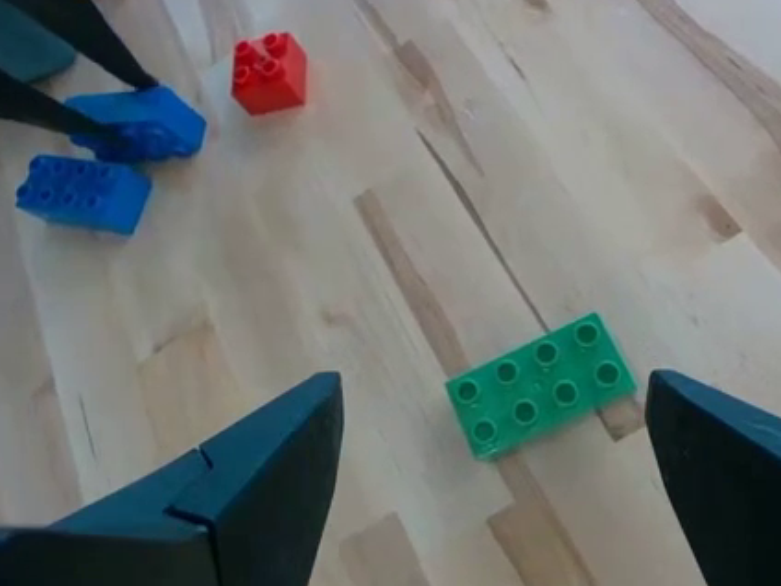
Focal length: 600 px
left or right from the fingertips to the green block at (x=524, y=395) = right
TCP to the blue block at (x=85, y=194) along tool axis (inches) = 8
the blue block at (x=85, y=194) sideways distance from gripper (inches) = left by 8
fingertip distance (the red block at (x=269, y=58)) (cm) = 26
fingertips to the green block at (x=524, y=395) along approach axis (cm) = 10
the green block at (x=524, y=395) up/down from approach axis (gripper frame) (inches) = down by 2
